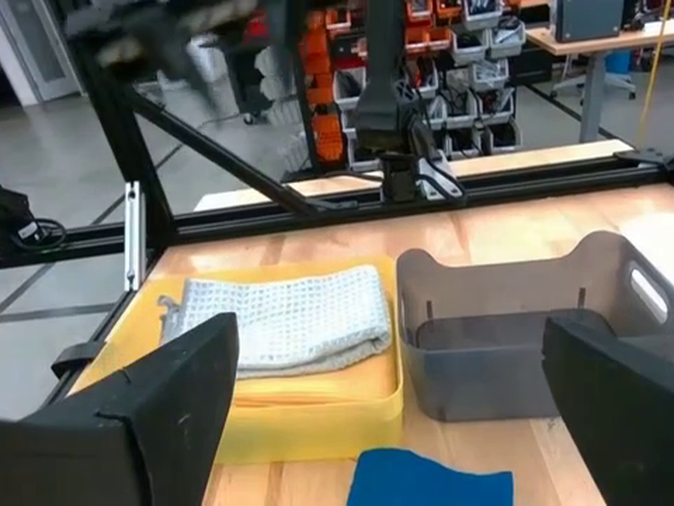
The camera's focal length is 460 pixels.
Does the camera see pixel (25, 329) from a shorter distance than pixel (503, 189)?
no
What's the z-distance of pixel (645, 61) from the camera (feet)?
around 11.9 feet
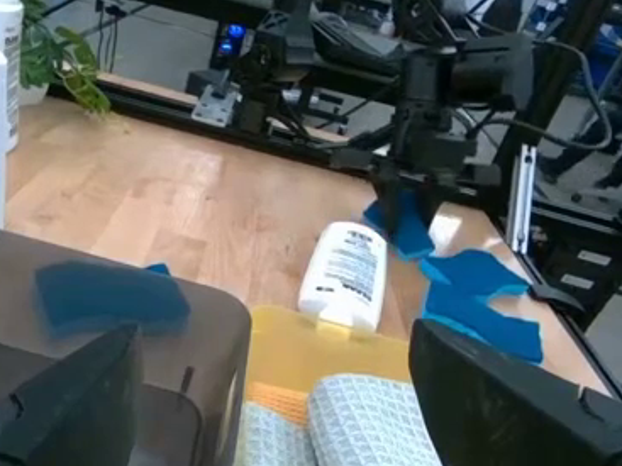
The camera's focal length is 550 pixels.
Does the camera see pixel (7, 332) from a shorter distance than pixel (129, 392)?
no
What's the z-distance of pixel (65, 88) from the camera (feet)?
around 2.4 feet
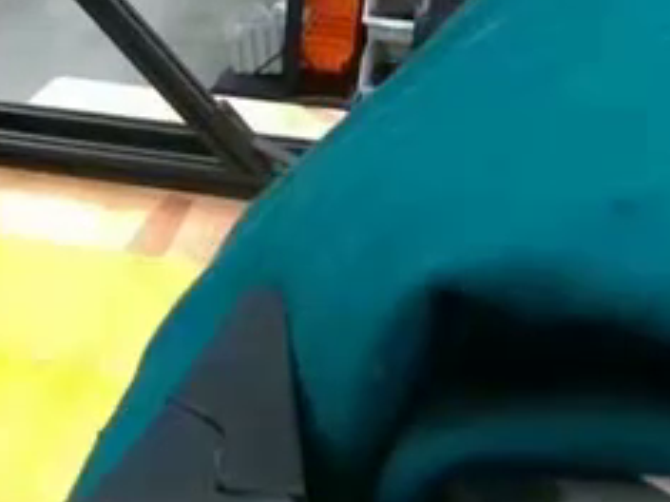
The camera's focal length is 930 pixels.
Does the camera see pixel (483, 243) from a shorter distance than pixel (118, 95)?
yes
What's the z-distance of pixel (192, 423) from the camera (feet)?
around 0.2 feet
